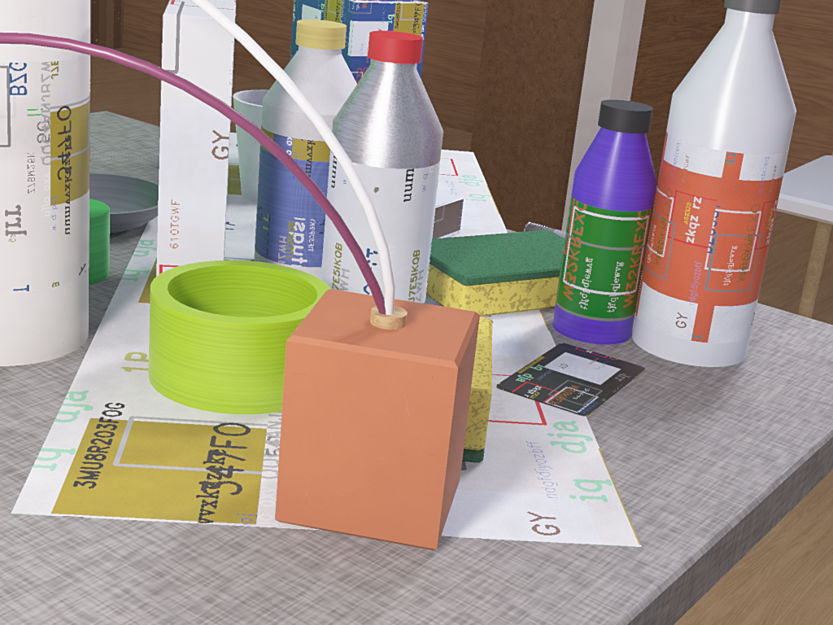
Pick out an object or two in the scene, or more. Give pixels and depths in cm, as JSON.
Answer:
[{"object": "sponge", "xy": [496, 272], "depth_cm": 77.5}]

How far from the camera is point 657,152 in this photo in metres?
3.089

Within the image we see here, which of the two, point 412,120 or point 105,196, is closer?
point 412,120

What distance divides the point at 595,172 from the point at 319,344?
0.939 feet

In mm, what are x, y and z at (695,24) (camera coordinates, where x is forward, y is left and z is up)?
(3056, -676, 697)

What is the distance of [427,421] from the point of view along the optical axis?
1.630ft

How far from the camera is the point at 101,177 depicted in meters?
0.913

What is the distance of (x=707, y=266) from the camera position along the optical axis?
0.717m

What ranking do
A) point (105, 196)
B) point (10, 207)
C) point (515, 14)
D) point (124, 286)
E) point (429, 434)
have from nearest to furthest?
1. point (429, 434)
2. point (10, 207)
3. point (124, 286)
4. point (105, 196)
5. point (515, 14)

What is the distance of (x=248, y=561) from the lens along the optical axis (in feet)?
1.633

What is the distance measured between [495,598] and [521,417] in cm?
16.8

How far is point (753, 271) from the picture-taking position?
72.5 centimetres

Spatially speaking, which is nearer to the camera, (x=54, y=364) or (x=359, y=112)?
(x=54, y=364)

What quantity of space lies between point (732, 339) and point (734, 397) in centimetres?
4.9

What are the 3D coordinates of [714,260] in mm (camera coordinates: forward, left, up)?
(715, -169, 30)

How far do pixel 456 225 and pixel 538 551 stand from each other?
438mm

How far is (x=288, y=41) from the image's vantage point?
15.826 feet

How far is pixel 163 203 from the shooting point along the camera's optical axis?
0.686 m
